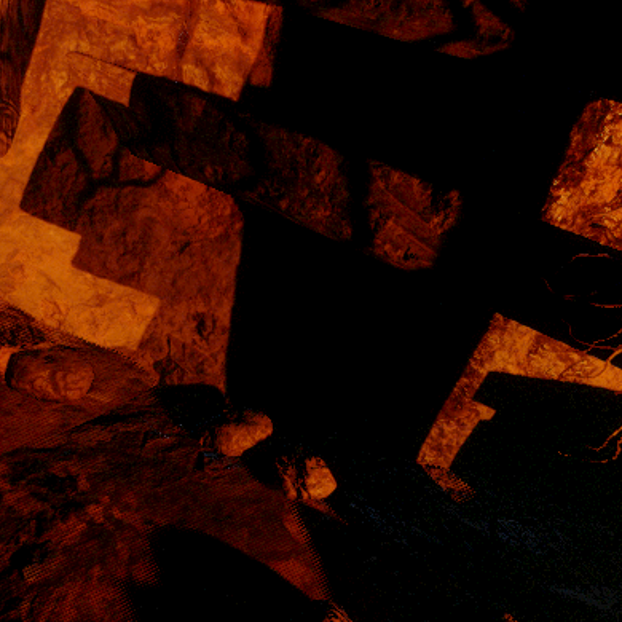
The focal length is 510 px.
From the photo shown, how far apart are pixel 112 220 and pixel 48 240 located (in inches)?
8.9

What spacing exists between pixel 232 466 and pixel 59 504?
0.52 metres

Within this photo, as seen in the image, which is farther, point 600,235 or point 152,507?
point 600,235

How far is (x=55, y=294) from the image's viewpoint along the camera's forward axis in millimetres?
1788

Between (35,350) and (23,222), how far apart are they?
0.49 m

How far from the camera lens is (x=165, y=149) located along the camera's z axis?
1667 millimetres

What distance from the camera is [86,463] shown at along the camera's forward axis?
1.49 m

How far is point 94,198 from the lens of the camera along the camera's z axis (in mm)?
1769

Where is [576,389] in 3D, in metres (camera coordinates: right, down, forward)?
(0.97, 0.29, 1.84)

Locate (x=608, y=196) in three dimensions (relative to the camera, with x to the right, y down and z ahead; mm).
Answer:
(913, -348, 1567)

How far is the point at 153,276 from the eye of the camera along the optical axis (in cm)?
186

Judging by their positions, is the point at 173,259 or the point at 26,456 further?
the point at 173,259

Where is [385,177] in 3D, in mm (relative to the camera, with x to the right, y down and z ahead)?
(196, -347, 1350)

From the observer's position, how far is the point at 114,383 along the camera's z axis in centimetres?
180

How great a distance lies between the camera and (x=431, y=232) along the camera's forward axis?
1323mm

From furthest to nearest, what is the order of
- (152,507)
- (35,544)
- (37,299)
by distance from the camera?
(37,299), (152,507), (35,544)

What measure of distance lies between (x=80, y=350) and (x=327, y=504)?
1002 mm

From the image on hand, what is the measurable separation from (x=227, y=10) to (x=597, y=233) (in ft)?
4.52

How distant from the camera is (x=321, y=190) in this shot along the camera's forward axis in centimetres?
144

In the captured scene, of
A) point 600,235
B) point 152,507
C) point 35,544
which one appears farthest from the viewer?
point 600,235

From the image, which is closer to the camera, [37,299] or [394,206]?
[394,206]

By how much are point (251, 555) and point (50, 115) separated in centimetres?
157

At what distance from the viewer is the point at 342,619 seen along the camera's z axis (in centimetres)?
114
